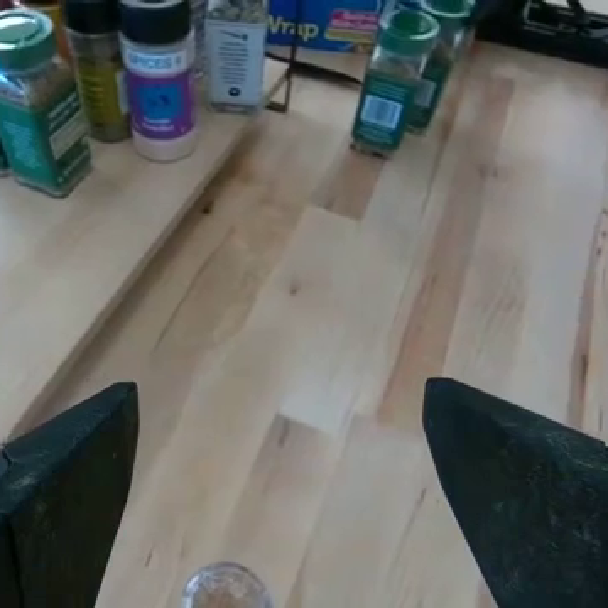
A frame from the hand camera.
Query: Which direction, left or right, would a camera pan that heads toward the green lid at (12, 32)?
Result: left
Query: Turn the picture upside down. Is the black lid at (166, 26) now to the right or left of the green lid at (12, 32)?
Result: left
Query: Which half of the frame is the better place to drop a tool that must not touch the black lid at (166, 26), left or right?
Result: right
